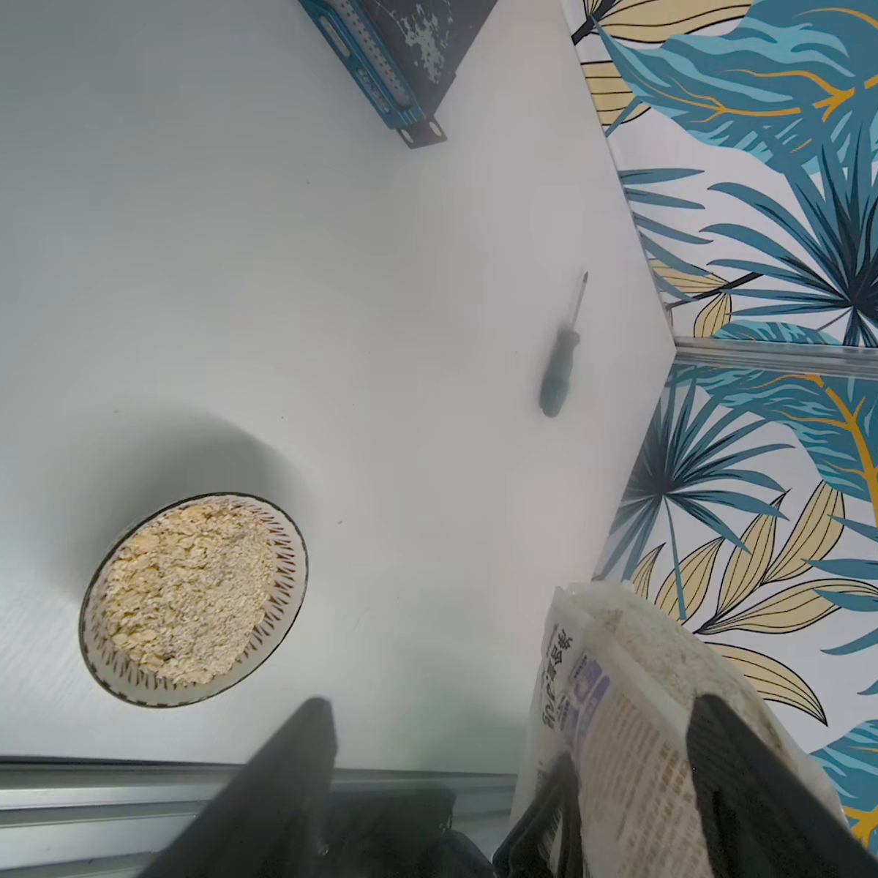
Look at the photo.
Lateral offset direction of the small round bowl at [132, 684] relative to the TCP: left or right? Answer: left
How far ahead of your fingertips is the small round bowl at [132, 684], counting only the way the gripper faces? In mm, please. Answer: 114
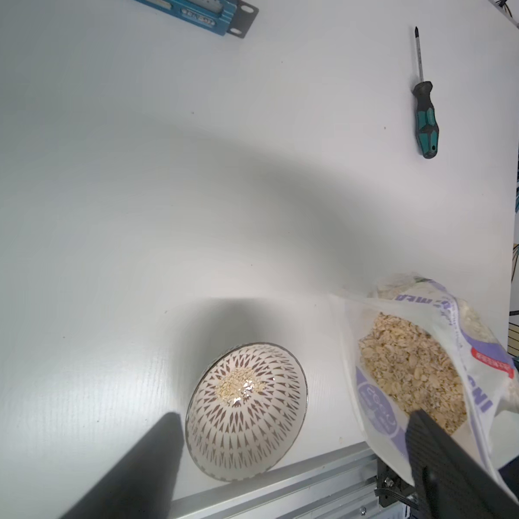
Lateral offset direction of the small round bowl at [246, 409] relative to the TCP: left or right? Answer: left
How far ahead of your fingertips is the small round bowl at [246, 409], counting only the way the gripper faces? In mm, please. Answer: 139
